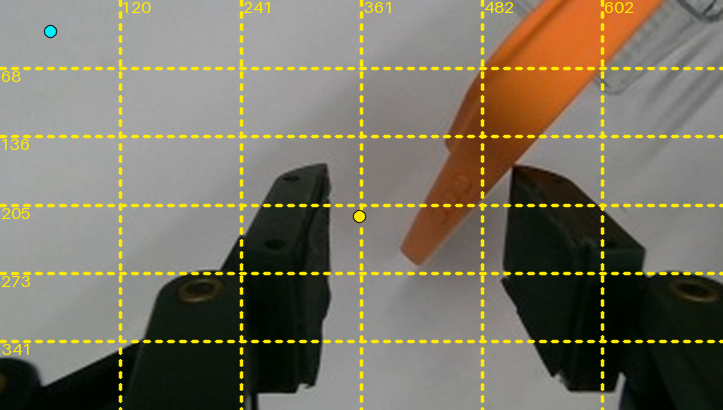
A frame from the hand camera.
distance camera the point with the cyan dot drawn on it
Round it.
27cm.
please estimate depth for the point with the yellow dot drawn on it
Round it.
25cm.
